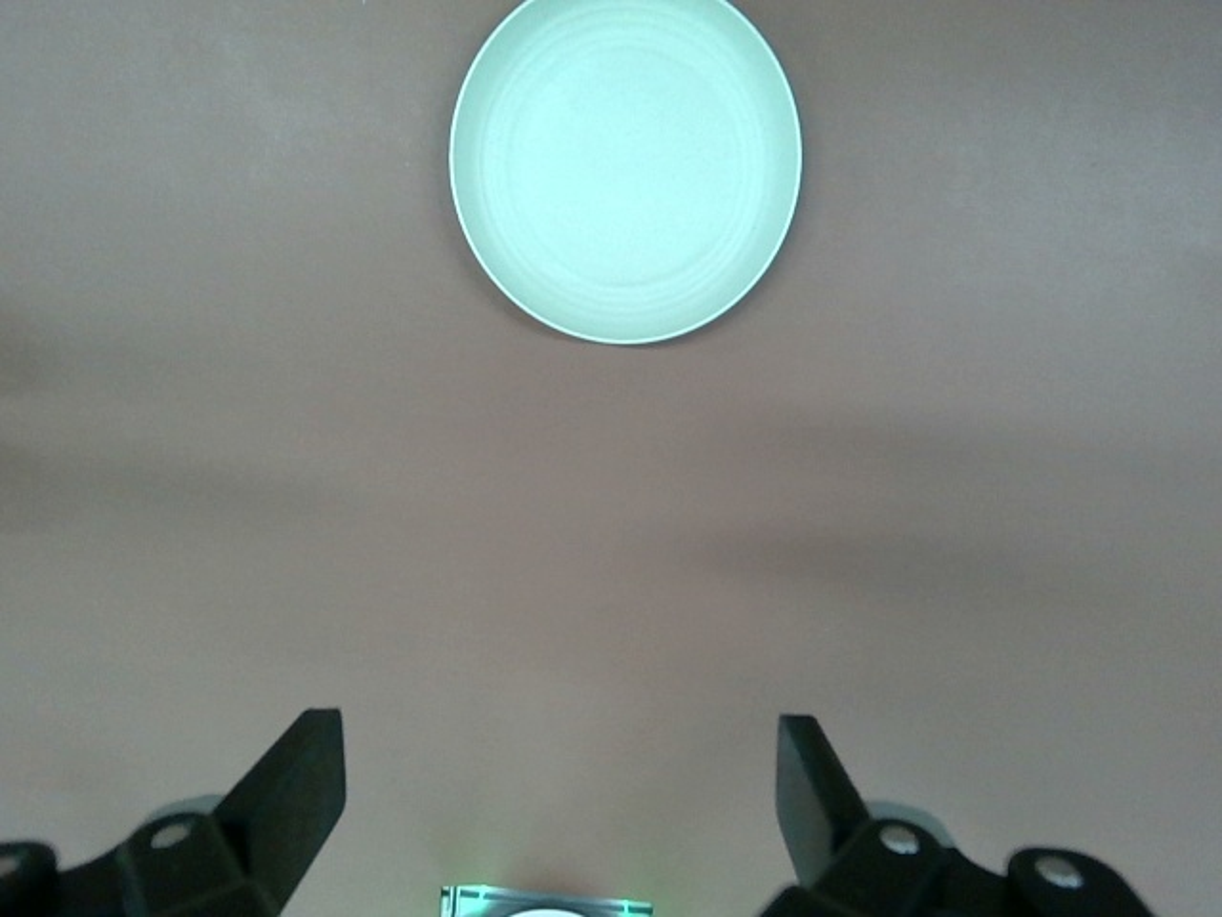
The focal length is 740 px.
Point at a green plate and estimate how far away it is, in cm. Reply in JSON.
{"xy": [625, 134], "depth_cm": 48.6}
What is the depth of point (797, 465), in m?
0.553
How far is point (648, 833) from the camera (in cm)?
65.1
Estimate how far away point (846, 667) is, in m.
0.602
